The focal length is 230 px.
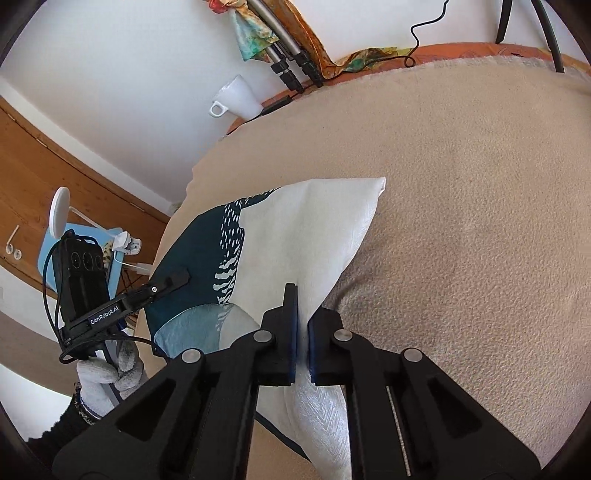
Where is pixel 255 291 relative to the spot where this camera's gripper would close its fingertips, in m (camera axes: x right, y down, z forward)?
(-0.031, 0.006, 0.032)

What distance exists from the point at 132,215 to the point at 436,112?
170.7 cm

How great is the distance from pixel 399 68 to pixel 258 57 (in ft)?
0.781

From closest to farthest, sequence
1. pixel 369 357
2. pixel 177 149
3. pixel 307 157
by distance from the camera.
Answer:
1. pixel 369 357
2. pixel 307 157
3. pixel 177 149

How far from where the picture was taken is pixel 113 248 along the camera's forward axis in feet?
1.812

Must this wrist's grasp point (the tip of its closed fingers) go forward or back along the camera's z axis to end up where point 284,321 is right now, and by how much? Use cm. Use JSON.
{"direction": "back", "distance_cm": 4.2}

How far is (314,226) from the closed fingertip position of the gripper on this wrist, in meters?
0.046

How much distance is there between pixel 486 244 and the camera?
0.345 feet

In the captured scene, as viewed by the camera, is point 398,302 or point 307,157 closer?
point 398,302

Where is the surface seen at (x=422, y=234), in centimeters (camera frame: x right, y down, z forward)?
(8.5, 0.1, 13.7)

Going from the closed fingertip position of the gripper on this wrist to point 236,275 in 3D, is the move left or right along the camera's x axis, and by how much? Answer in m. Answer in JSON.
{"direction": "left", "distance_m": 0.051}

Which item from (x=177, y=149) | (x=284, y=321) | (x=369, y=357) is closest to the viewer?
(x=369, y=357)

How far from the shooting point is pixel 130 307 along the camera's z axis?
0.153 meters

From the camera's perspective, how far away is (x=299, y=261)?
0.460ft

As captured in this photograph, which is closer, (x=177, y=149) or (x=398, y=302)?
(x=398, y=302)

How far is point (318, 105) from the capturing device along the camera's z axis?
292mm

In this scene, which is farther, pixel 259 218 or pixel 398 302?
pixel 259 218

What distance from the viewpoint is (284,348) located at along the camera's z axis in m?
0.073

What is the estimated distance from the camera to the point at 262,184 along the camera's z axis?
0.926 feet

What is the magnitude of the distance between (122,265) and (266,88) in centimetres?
66.0

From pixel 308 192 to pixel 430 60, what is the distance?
0.289 meters

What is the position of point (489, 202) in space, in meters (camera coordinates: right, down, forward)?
(0.131, -0.021, 0.112)

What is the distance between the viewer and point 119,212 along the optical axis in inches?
47.28

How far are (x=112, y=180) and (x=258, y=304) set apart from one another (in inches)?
65.99

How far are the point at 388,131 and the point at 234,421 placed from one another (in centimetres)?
23.4

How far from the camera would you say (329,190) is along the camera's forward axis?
15.5cm

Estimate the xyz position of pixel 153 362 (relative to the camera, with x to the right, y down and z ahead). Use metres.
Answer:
(-0.241, 0.217, 0.282)
